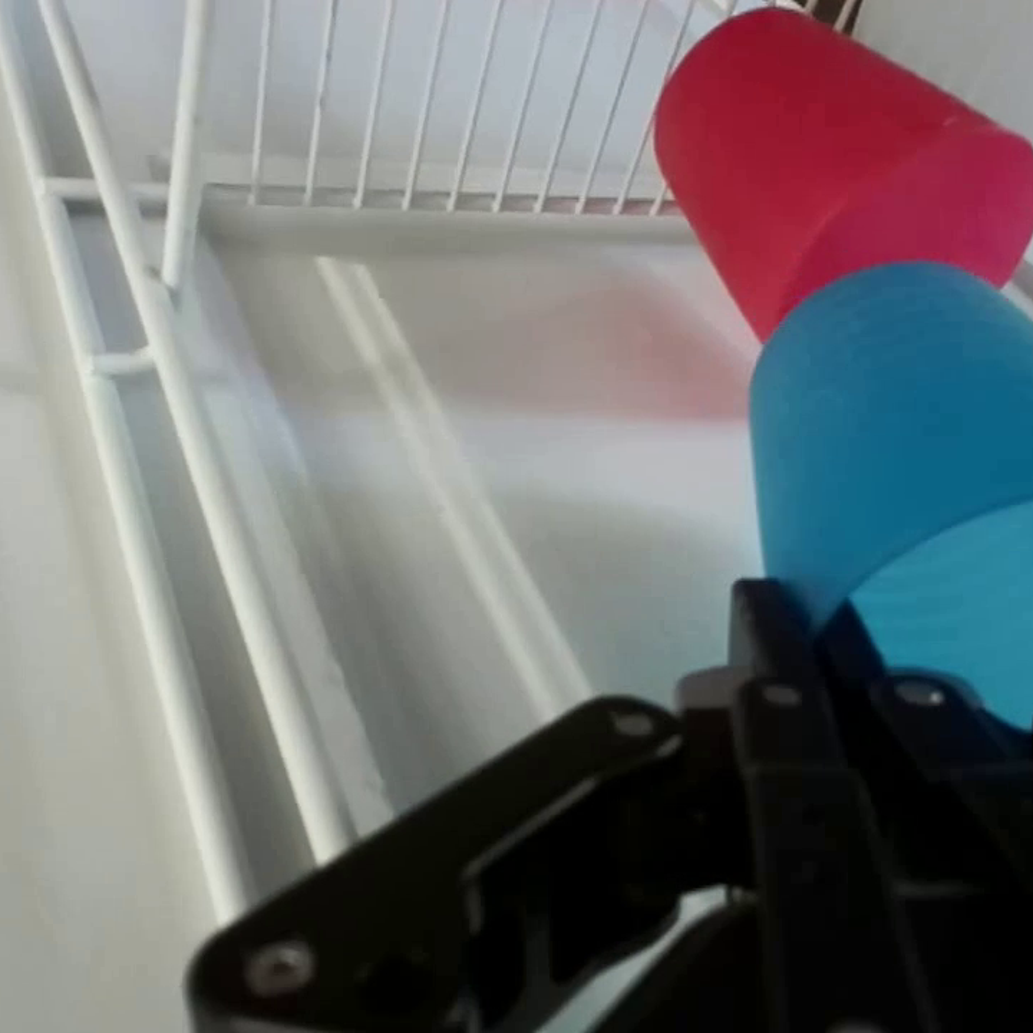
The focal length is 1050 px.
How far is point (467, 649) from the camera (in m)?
0.198
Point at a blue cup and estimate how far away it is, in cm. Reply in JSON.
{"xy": [969, 418], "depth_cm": 14.9}
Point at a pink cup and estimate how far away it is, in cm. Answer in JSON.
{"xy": [825, 159], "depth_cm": 23.2}
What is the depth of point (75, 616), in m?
0.172
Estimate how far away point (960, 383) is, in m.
0.156
